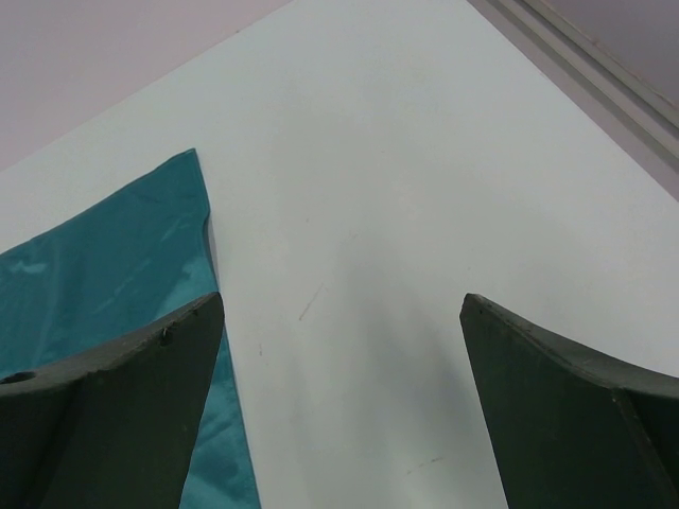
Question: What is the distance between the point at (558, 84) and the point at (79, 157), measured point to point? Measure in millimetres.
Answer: It's about 539 millimetres.

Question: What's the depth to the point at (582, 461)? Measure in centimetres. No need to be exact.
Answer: It's about 7 centimetres away.

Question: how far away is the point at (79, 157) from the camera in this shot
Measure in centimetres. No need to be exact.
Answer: Approximately 52 centimetres.

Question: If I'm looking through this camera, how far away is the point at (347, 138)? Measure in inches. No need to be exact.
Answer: 15 inches from the camera.

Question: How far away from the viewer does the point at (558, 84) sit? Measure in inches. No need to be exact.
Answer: Close to 13 inches.

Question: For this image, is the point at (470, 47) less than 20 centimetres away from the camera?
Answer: No.

